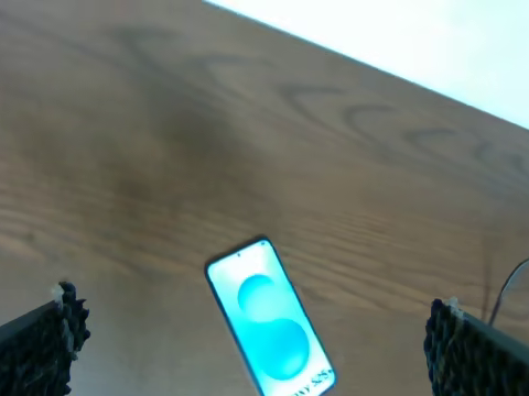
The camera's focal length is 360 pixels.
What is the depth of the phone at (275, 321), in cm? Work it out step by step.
Real size: about 7.4 cm
Edge pixels: (236, 341), (303, 308)
Size in pixels = sqrt((303 - 236)^2 + (341 - 308)^2) = 75 px
Depth = focal length * real size / size in pixels = 360 * 7.4 / 75 = 35.5 cm
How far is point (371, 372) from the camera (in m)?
0.371
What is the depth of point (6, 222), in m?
0.294
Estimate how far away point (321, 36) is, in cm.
48.8
